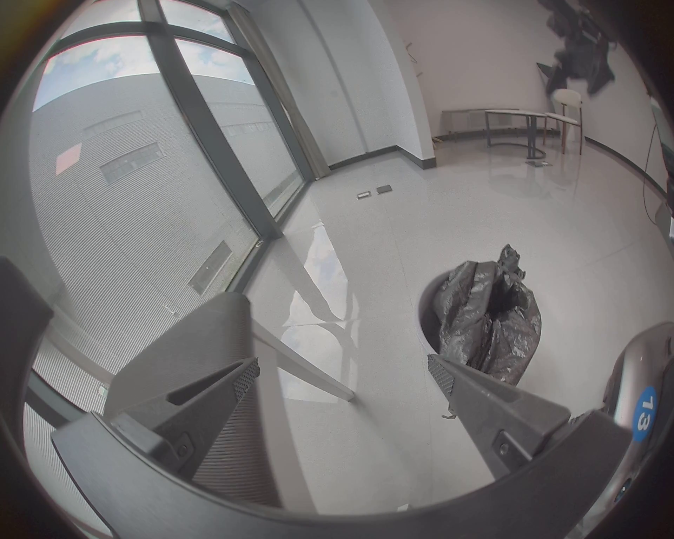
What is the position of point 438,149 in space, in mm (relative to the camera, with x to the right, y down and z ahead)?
(1240, -1454, 1763)

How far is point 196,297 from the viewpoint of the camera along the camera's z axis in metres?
0.805

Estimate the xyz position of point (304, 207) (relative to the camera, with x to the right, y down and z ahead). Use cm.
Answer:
(-30.5, -61.7, 171.4)

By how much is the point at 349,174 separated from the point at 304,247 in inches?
57.28

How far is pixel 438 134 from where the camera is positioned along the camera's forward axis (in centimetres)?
201.2

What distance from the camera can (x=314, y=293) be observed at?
2.631 feet

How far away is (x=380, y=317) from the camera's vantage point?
0.602 metres

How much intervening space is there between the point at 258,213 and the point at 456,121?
2713 millimetres

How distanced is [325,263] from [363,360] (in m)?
0.534

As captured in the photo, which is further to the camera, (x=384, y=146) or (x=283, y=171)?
(x=384, y=146)

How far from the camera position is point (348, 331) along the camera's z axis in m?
0.609

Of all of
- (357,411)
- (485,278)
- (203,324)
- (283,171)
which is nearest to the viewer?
(203,324)

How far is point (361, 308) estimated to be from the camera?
65.7 cm

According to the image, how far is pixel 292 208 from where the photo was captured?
71.98 inches

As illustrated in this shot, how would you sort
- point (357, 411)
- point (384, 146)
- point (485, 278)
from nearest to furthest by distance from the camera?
1. point (485, 278)
2. point (357, 411)
3. point (384, 146)

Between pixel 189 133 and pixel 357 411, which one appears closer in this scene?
pixel 357 411

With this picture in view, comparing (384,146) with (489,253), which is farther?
(384,146)

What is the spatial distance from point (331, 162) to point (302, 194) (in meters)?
0.888

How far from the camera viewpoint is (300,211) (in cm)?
167.5

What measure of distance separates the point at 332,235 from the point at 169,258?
2.960ft

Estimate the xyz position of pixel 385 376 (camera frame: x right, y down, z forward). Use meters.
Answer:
(0.138, 0.297, 0.457)

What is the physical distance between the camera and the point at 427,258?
27.77 inches

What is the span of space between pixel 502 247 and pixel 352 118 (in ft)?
8.293
